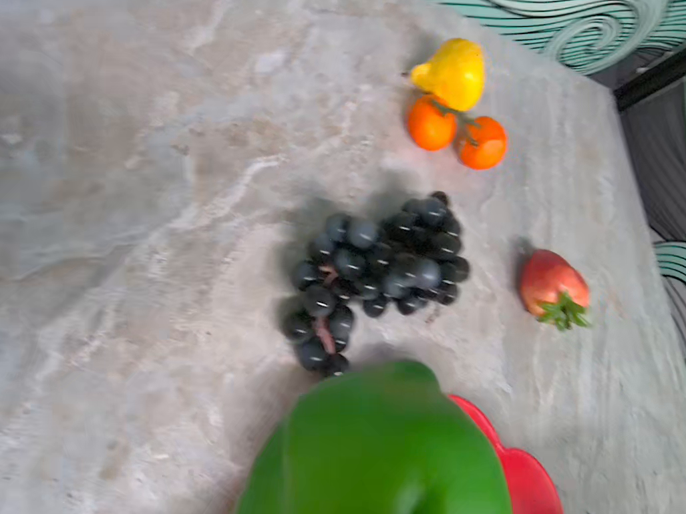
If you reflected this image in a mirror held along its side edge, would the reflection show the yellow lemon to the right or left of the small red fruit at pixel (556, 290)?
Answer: right
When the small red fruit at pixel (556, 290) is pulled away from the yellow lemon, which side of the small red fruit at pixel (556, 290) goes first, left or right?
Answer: right
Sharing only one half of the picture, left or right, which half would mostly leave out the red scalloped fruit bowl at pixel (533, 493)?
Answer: left
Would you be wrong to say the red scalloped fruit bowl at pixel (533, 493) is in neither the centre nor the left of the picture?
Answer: no
